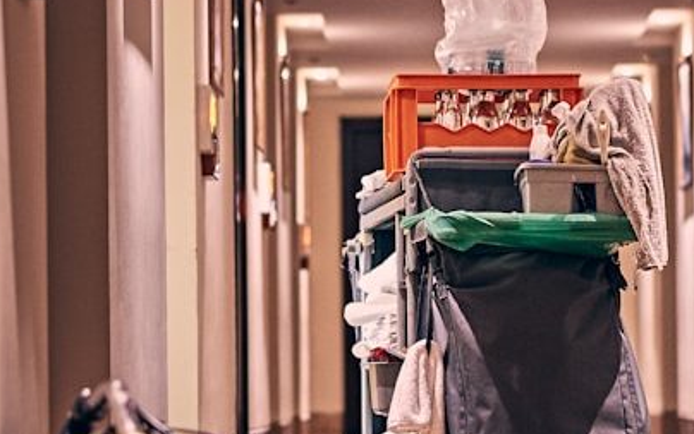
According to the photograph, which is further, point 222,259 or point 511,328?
point 222,259

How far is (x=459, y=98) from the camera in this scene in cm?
641

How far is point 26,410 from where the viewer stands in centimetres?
386

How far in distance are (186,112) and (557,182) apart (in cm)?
199

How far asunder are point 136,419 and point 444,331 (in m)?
2.25

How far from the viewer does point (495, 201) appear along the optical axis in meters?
5.81

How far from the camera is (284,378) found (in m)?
12.5

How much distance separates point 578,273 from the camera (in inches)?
216

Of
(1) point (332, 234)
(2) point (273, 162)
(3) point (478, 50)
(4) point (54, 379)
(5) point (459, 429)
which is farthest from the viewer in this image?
(1) point (332, 234)

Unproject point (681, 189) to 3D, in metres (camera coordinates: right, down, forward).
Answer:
(2.21, -0.18, 12.91)

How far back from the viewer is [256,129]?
33.1ft

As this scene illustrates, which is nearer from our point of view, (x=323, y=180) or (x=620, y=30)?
(x=620, y=30)

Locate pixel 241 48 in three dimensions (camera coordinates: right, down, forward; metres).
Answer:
(-0.50, -0.81, 9.49)

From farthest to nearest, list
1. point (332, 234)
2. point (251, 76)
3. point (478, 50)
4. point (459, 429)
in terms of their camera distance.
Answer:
point (332, 234), point (251, 76), point (478, 50), point (459, 429)

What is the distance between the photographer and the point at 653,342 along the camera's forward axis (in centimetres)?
1427

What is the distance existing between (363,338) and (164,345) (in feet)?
3.02

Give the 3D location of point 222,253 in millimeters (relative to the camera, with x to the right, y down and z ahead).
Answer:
(-516, 150, 8198)

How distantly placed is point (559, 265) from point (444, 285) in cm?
33

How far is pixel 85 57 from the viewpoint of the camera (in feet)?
15.0

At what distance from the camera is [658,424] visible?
1398 cm

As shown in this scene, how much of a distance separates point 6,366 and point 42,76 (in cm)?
81

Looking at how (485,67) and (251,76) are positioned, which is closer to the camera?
(485,67)

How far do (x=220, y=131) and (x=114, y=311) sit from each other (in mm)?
3579
